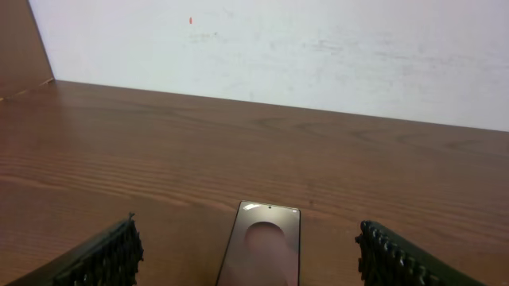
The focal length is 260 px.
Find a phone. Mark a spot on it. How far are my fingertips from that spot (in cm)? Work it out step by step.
Where the fingertips would meet: pixel (253, 234), depth ≈ 9.5 cm
Phone: pixel (262, 255), depth ≈ 27.3 cm
Forward = object depth - fingertip depth = 27.3 - 9.5 = 17.8 cm
Right of the fingertips ≈ 0.9 cm
Down from the fingertips ≈ 8.5 cm
Distance = √(forward² + right² + down²) = √(17.8² + 0.9² + 8.5²) = 19.7 cm
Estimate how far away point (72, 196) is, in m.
0.32
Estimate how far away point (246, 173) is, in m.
0.39
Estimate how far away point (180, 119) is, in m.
0.51
